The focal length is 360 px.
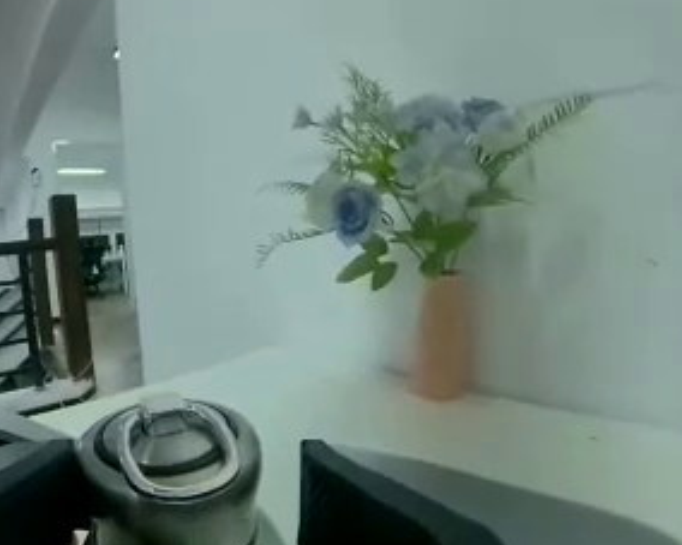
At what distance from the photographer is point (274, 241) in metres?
0.571

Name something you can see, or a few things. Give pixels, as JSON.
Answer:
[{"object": "steel ring-topped lid", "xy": [169, 486]}]

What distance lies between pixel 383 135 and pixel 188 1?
2.074ft

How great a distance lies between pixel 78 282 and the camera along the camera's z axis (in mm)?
1685

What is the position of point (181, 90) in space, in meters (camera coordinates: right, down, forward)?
(-0.312, -0.400, 0.674)

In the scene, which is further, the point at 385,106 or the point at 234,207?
the point at 234,207

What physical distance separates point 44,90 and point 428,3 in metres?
2.677

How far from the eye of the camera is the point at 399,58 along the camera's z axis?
0.418 metres

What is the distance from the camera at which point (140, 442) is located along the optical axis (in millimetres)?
74

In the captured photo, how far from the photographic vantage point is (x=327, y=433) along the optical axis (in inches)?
13.19

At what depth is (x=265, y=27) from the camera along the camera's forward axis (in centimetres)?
51.9

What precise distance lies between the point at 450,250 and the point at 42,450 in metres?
0.319

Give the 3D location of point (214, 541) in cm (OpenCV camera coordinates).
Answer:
(-2.4, 6.6, 7.3)

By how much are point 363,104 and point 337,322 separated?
0.958 ft

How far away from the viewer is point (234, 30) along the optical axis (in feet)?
1.828

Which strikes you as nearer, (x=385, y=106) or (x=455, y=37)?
(x=385, y=106)

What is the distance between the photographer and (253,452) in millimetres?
87

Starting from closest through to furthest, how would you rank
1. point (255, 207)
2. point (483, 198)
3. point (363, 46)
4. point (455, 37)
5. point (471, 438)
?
point (483, 198), point (471, 438), point (455, 37), point (363, 46), point (255, 207)
